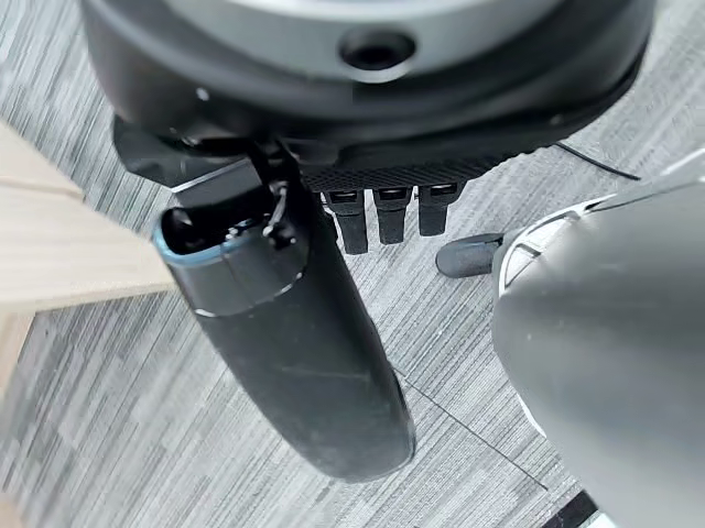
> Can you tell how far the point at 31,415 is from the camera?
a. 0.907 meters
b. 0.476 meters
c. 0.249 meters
a. 0.907 meters
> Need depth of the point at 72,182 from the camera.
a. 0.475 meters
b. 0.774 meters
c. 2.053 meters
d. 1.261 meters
b. 0.774 meters
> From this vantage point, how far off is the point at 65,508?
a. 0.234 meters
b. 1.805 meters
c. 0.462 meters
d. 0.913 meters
d. 0.913 meters
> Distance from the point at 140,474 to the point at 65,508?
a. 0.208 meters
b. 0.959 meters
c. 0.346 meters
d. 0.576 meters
c. 0.346 meters
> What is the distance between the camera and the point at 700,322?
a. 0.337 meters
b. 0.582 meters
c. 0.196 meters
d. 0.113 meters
d. 0.113 meters
